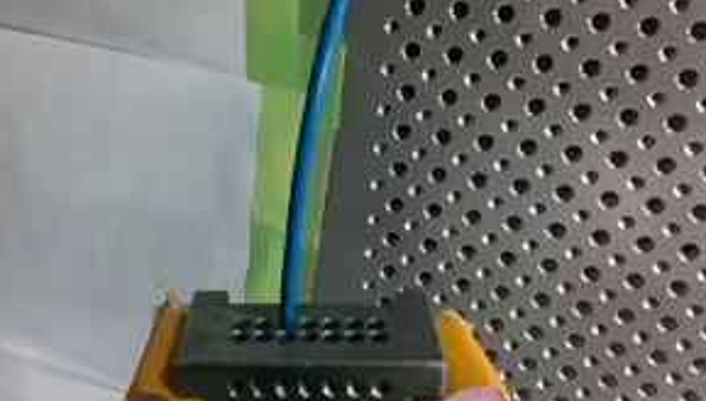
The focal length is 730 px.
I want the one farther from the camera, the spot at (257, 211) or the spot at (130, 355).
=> spot at (130, 355)
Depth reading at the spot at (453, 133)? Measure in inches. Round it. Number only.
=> 14
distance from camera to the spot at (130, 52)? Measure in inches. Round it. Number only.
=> 16
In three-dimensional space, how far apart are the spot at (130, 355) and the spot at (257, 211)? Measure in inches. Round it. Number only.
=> 6
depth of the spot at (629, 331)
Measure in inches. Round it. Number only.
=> 15
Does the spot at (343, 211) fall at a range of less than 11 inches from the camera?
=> nope
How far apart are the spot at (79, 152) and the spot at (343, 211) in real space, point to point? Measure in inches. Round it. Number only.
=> 7
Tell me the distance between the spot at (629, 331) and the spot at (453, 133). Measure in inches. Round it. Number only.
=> 5
